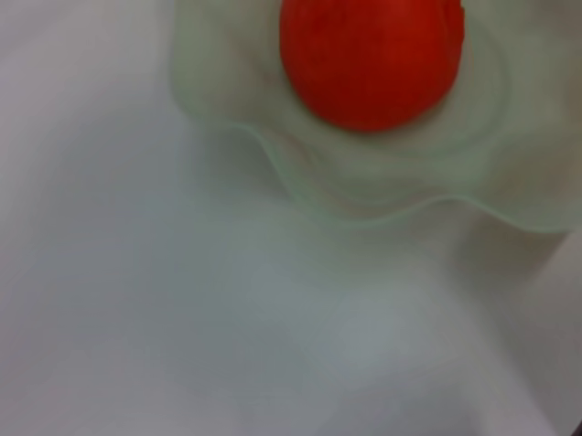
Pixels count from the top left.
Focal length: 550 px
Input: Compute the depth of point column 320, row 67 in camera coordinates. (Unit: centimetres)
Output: That's 23.2 cm.
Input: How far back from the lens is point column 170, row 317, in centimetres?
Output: Maybe 22.6 cm.
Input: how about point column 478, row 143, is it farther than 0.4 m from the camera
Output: No.
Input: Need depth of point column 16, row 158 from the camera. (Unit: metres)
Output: 0.261 m, roughly.
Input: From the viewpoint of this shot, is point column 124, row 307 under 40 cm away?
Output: Yes.
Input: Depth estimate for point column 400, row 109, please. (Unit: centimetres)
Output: It's 22.9 cm away.
